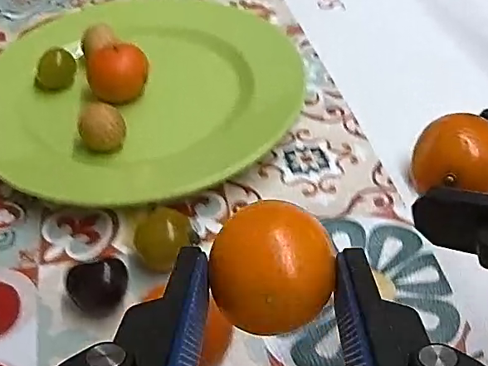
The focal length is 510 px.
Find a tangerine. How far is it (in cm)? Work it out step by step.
Position in the image: (117, 68)
Endpoints: (86, 73), (147, 73)
Size in the image = 147 - 86 = 61 px
Real size: about 3.8 cm
Distance from the camera = focal length * real size / size in the image = 510 * 3.8 / 61 = 31.8 cm
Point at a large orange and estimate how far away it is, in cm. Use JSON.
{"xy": [274, 259], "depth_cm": 11.3}
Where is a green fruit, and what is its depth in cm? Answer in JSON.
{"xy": [57, 68], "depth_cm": 31.5}
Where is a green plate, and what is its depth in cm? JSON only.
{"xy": [223, 95], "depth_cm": 32.5}
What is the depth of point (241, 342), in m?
0.202
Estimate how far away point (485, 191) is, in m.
0.140
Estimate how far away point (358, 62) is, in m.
0.373
